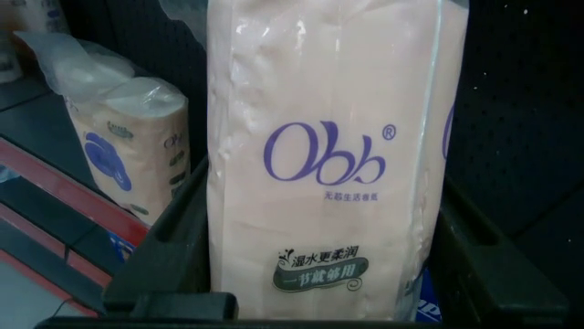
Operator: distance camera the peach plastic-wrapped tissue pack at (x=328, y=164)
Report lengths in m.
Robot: 0.072
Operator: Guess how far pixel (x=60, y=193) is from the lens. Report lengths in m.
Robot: 0.463
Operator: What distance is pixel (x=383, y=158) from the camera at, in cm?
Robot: 7.3
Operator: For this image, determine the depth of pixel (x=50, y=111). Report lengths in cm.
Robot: 54.6
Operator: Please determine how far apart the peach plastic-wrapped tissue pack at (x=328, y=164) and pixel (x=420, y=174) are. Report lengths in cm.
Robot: 2.5
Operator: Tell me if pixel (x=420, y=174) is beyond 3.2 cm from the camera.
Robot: Yes
